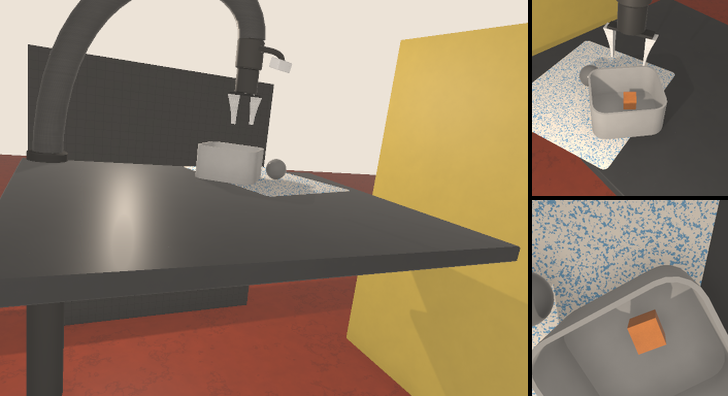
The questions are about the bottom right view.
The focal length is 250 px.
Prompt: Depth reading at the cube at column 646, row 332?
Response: 25.4 centimeters

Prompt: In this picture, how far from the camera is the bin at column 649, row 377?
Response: 29.9 centimeters

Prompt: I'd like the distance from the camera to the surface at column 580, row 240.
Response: 27.1 centimeters

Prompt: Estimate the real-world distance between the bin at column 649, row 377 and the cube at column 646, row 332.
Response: 7.4 centimeters

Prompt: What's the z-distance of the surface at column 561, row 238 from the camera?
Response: 27.2 centimeters

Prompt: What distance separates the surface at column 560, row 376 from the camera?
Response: 25.8 centimeters

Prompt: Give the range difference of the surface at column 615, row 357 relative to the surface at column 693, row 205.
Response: 4.3 centimeters

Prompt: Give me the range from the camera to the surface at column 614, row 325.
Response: 28.7 centimeters

